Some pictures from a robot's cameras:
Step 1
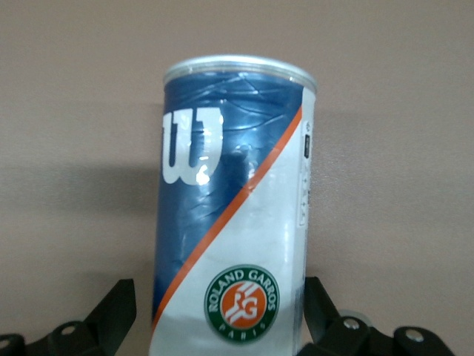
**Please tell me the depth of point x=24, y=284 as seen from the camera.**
around 0.18 m

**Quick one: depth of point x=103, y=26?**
around 0.18 m

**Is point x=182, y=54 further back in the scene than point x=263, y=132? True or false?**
true

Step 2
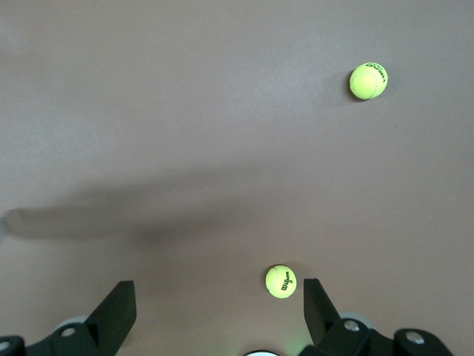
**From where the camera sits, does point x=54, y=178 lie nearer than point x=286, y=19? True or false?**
false

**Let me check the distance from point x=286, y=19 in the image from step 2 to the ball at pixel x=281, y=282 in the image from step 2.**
around 0.54 m

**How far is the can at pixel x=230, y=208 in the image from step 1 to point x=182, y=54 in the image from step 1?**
around 0.12 m

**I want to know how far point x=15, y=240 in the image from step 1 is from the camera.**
around 0.18 m

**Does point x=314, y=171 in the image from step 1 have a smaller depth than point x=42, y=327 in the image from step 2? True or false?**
true

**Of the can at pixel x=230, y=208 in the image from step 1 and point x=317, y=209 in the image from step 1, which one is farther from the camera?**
point x=317, y=209 in the image from step 1

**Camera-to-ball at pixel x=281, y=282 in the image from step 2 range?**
around 0.62 m

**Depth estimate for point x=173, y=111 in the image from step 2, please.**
around 0.61 m

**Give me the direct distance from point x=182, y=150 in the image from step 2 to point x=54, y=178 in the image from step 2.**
around 0.31 m

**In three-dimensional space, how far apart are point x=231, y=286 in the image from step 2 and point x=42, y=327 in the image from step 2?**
around 0.51 m

